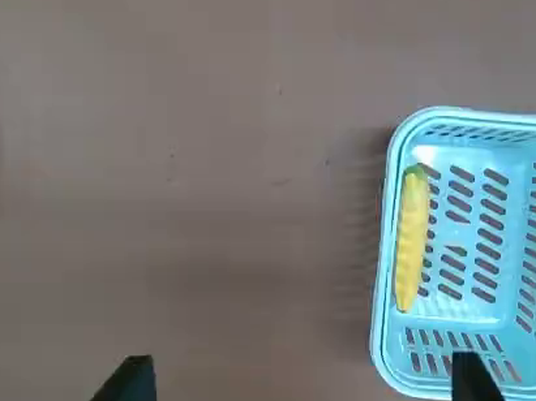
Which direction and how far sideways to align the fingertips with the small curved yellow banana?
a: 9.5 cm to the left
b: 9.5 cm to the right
b

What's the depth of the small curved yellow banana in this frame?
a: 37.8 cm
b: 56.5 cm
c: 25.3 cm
b

